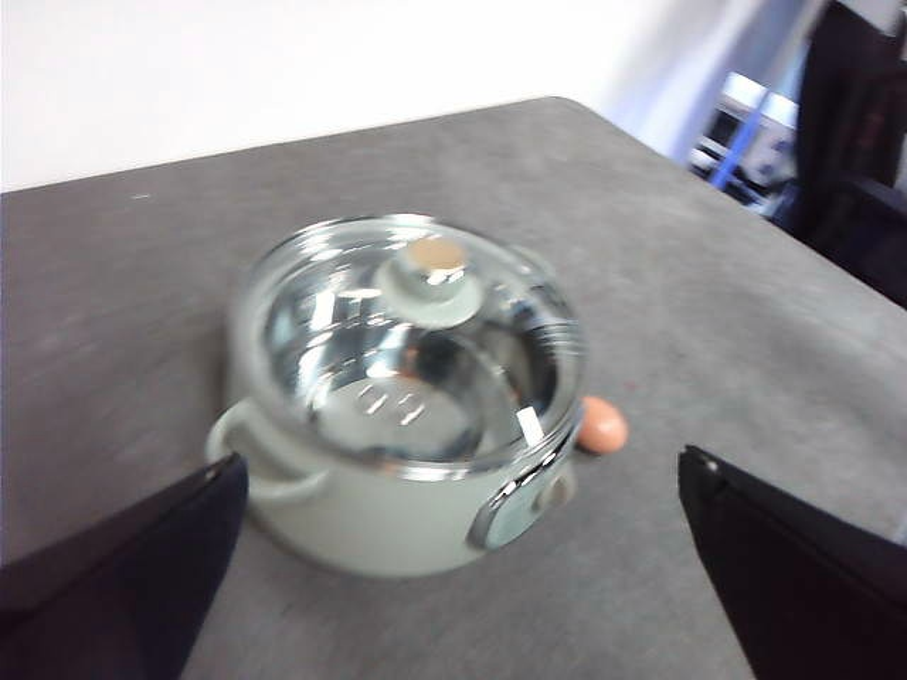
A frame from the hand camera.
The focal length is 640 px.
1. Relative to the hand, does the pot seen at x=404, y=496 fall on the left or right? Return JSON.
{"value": "left"}
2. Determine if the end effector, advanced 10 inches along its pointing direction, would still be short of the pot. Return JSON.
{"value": false}
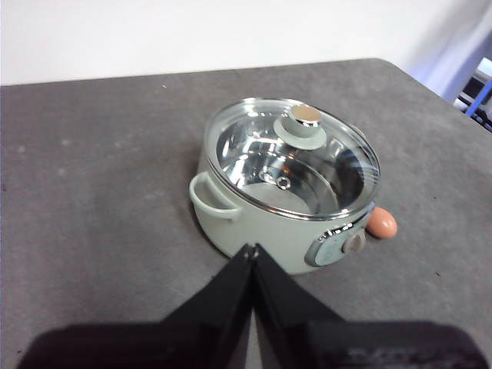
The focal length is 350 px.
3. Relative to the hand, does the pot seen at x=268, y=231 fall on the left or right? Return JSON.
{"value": "right"}
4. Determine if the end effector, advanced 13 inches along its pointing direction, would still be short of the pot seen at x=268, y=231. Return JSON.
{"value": false}
